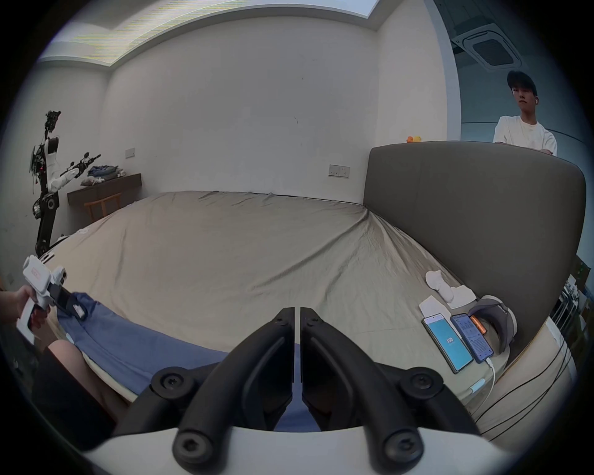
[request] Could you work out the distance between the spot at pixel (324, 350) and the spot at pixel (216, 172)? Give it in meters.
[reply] Roughly 1.570 m.
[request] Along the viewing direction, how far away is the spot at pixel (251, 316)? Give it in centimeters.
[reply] It's 31.6 cm away.
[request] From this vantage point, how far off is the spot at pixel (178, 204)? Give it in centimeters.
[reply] 100.0 cm from the camera.
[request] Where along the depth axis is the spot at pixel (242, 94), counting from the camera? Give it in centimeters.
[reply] I'd estimate 107.2 cm.
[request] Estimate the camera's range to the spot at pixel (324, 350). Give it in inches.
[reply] Depth: 2.6 in.
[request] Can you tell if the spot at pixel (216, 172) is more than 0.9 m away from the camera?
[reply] yep
